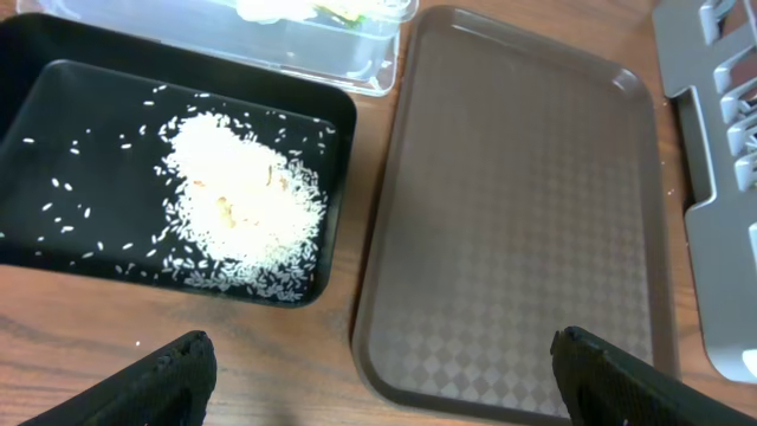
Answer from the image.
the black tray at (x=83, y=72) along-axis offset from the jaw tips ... 0.267 metres
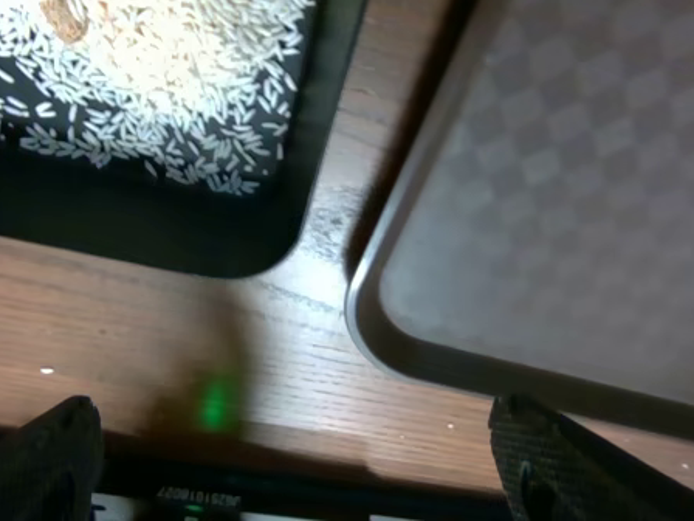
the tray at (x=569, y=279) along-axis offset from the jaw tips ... 0.111 metres
